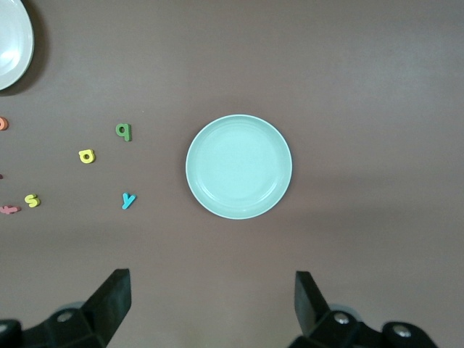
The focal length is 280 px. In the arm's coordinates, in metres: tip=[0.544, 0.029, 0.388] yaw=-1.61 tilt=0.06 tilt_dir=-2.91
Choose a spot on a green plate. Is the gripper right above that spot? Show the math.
Green plate: pixel (238, 166)
Going straight down, the gripper lands at: (223, 172)
Offset right in the image ≈ 0.031 m
Offset up in the image ≈ 0.011 m
Image right, in the arm's axes = (cos(yaw), sin(yaw)) = (cos(-1.61), sin(-1.61)) = (-0.039, -0.999)
Image up, in the arm's axes = (-sin(yaw), cos(yaw)) = (0.999, -0.039)
Move = offset right × image right + offset up × image up = 0.031 × (-0.039, -0.999) + 0.011 × (0.999, -0.039) = (0.010, -0.031) m
Target = tip + move = (0.544, 0.029) + (0.010, -0.031) = (0.554, -0.002) m
Distance to move = √(0.010² + (-0.031)²) = 0.033 m
Lined up (within 0.02 m)? 0.033 ≥ 0.02, so no
